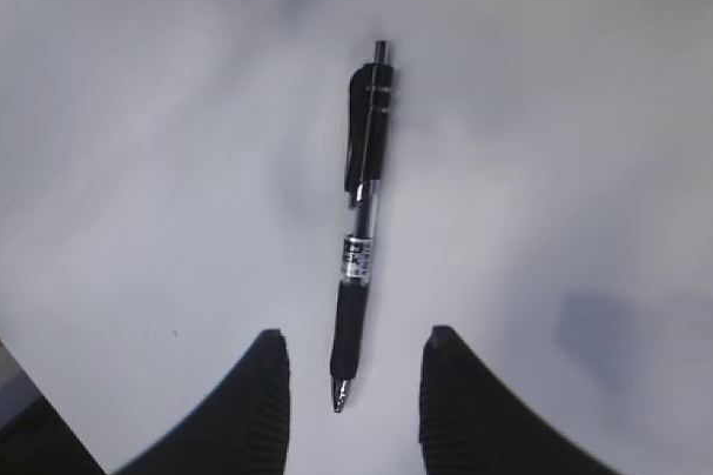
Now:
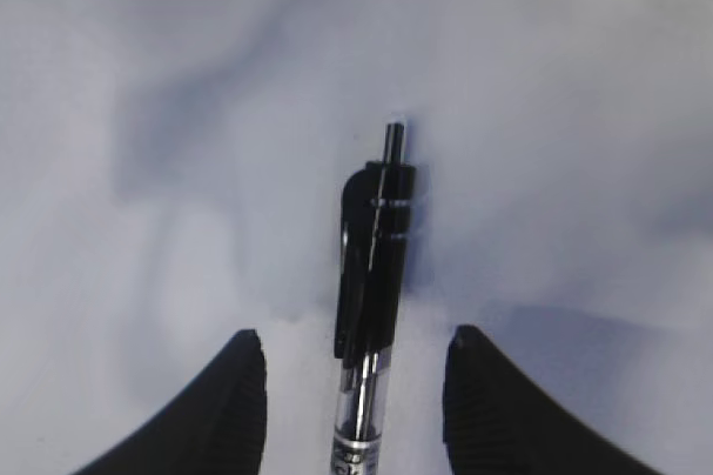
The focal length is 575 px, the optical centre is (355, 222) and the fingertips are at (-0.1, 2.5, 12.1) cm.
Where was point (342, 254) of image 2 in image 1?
[348, 124]
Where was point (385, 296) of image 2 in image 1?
[376, 147]
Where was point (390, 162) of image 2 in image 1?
[378, 63]
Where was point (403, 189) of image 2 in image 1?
[386, 80]
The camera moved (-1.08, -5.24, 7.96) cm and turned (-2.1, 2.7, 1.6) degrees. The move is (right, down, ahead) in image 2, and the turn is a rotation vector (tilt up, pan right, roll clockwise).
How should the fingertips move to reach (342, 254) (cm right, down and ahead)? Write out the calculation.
In image 1: (348, 124)
Lens distortion: small
Without the rotation = (348, 124) rotated by (2.1, -2.7, -1.6) degrees = (318, 103)
Disparity in y = 103 - 254 = -151 px
Pixels from centre = 103 - 222 = -119 px
Depth = (focal length * move down - pixels from centre * move ahead) / disparity = (575 * (-5.24) - (-119) * 7.96) / (-151) = (-3013 - (-947.24)) / (-151) = -2065.76 / (-151) = 13.7 cm
Right of the camera = (x - centre x) * depth / focal length = (342 - 355) * 13.7 / 575 = -0.3 cm
Down from the camera = (y - centre y) * depth / focal length = (254 - 222) * 13.7 / 575 = 0.8 cm
Offset = (right, down, depth) - fingertips = (-0.3, 0.8, 13.7) - (-0.1, 2.5, 12.1) = (-0.2, -1.7, 1.6) cm
Would closing now pinch that exact spot? no
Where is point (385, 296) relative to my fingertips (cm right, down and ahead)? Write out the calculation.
In image 1: (376, 147)
Lens distortion: small
Without the rotation = (376, 147) rotated by (2.1, -2.7, -1.6) degrees = (347, 125)
Disparity in y = 125 - 296 = -171 px
Pixels from centre = 125 - 222 = -97 px
Depth = (focal length * move down - pixels from centre * move ahead) / disparity = (575 * (-5.24) - (-97) * 7.96) / (-171) = (-3013 - (-772.12)) / (-171) = -2240.88 / (-171) = 13.1 cm
Right of the camera = (x - centre x) * depth / focal length = (385 - 355) * 13.1 / 575 = 0.7 cm
Down from the camera = (y - centre y) * depth / focal length = (296 - 222) * 13.1 / 575 = 1.7 cm
Offset = (right, down, depth) - fingertips = (0.7, 1.7, 13.1) - (-0.1, 2.5, 12.1) = (0.8, -0.8, 1.0) cm
Would closing now pinch that exact spot? maybe
